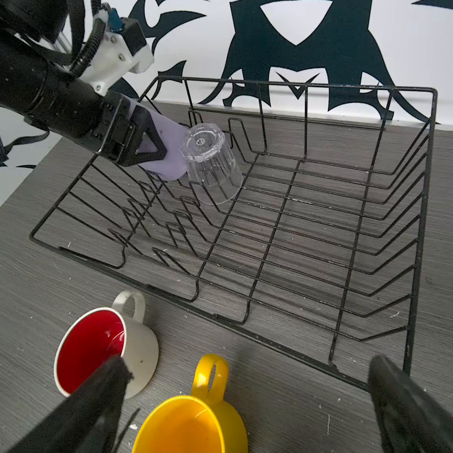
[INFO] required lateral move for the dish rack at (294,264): right
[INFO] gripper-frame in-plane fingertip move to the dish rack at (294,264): 0.068 m right and 0.141 m down
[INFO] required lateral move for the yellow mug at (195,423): left
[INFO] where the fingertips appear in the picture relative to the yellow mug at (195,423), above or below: above
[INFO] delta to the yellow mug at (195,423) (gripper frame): 0.056 m left, 0.235 m down and 0.105 m forward
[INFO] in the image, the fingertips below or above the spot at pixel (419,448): above
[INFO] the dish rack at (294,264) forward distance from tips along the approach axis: 0.244 m
